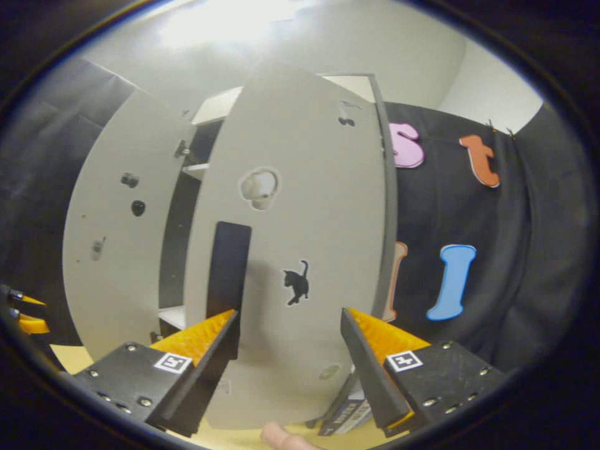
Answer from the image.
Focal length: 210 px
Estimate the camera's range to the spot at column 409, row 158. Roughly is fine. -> 61 cm
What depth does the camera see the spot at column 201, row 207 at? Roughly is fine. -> 18 cm
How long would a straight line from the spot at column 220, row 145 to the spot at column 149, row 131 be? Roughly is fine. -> 32 cm
